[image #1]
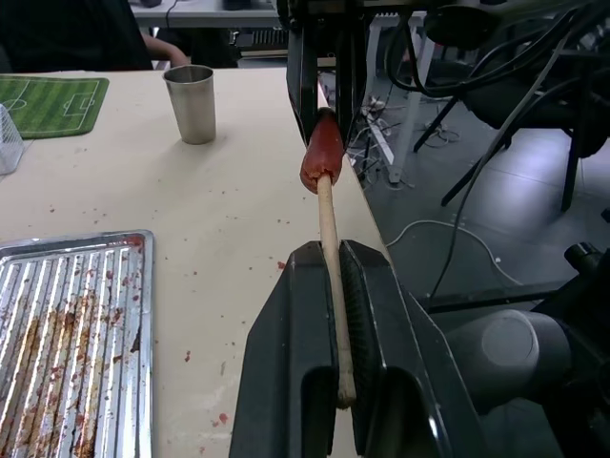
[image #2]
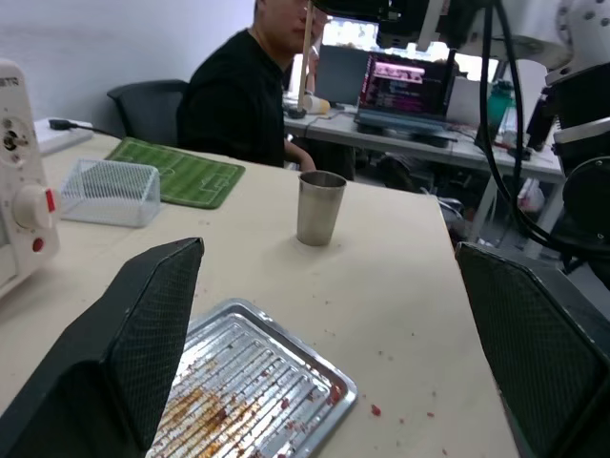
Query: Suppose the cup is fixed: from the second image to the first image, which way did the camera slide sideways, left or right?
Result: right
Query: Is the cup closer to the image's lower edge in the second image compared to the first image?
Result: yes
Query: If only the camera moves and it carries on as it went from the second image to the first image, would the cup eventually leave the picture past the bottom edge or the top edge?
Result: the top edge
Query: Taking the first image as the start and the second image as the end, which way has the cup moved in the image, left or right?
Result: right
